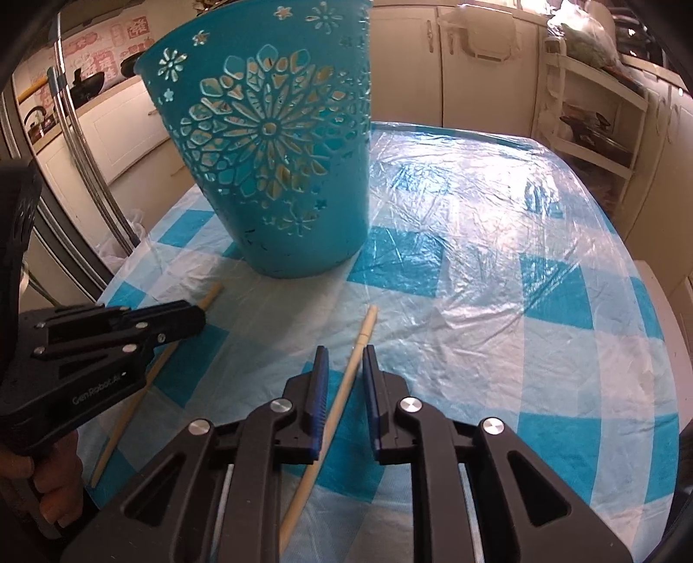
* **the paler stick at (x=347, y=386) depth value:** 12.0 cm
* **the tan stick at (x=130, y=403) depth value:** 11.9 cm
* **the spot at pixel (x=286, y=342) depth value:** 14.1 cm
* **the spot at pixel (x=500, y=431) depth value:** 6.1 cm
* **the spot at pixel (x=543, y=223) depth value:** 17.1 cm
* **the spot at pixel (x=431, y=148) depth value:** 26.5 cm
